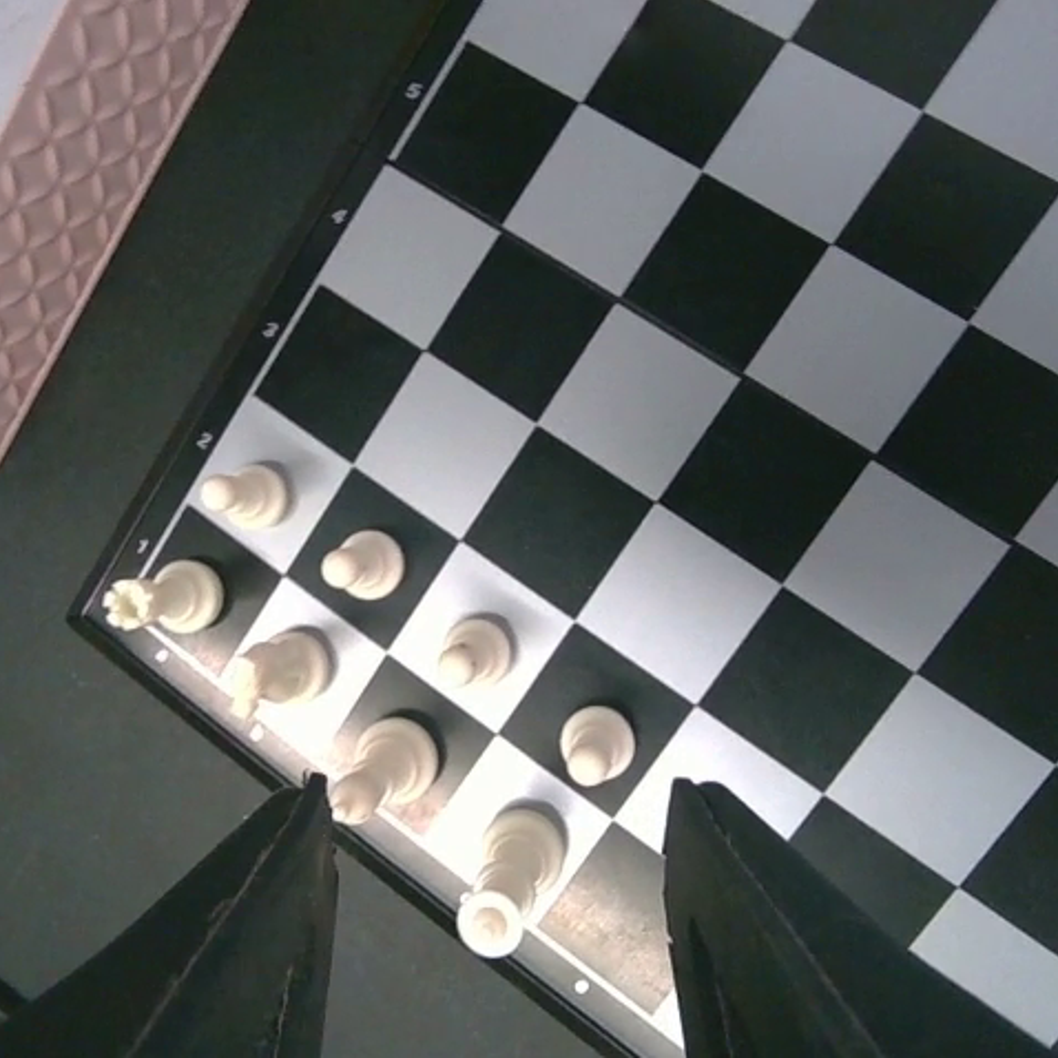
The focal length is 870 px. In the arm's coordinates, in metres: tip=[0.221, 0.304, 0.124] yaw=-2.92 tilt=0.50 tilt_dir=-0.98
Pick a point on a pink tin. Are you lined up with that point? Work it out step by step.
Pink tin: at (40, 215)
Going straight down, the gripper lands at: (584, 684)
Error right in the image ≈ -0.129 m
Error up in the image ≈ 0.112 m
Image right, in the arm's axes = (cos(yaw), sin(yaw)) = (cos(-2.92), sin(-2.92)) = (-0.976, -0.220)
Image up, in the arm's axes = (-sin(yaw), cos(yaw)) = (0.220, -0.976)
Move = error right × image right + error up × image up = -0.129 × (-0.976, -0.220) + 0.112 × (0.220, -0.976) = (0.151, -0.081) m
Target = tip + move = (0.221, 0.304) + (0.151, -0.081) = (0.372, 0.223) m
Length of the move = √(0.151² + (-0.081)²) = 0.171 m
Lined up (within 0.02 m)? 0.171 ≥ 0.02, so no
